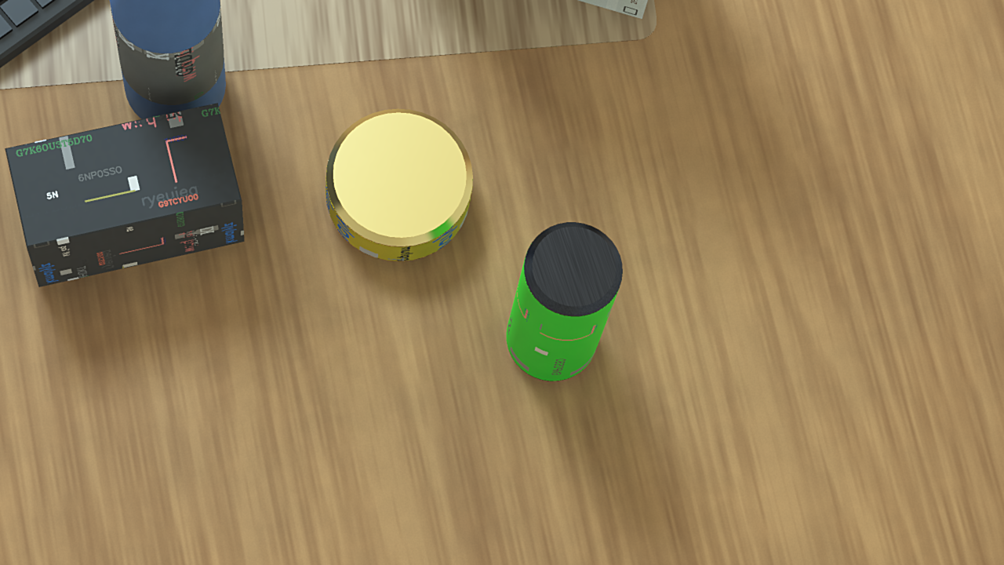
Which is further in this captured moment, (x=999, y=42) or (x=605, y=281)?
(x=999, y=42)

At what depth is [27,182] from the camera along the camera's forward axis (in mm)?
1431

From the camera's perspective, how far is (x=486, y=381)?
1.49 metres

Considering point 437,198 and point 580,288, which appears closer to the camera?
point 580,288

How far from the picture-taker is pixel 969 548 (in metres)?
1.48

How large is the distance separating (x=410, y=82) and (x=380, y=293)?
13.4 centimetres

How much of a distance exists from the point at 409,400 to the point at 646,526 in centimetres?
15.4

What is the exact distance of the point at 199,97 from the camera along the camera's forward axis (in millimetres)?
1487

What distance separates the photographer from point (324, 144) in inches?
60.13

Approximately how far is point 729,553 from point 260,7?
1.411ft

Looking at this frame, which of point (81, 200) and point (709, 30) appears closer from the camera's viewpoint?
point (81, 200)

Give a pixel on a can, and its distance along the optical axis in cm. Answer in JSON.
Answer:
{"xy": [563, 300], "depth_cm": 136.7}

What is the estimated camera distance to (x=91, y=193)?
1.43 meters

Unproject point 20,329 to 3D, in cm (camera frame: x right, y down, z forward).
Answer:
(-27.6, 2.7, 147.8)

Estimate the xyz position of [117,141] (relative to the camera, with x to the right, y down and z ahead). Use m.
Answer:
(-0.215, -0.079, 1.442)

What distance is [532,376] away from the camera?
148.8cm

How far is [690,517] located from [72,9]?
1.548 ft

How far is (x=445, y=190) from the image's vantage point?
58.53 inches
